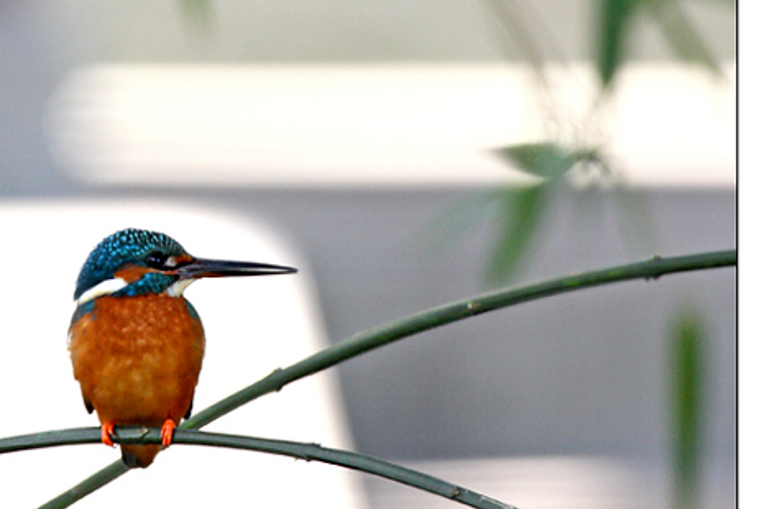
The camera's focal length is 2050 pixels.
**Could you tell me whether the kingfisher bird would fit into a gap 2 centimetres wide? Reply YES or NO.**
NO

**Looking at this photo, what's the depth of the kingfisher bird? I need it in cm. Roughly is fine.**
74 centimetres

